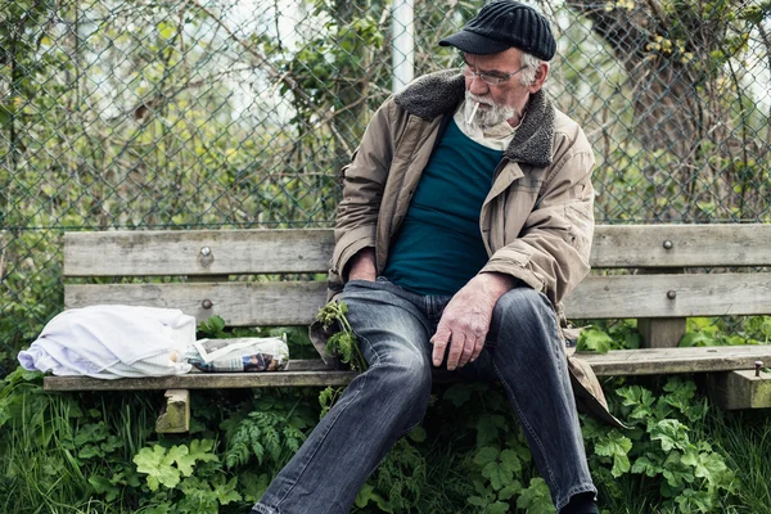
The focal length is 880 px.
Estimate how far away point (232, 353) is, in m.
3.020
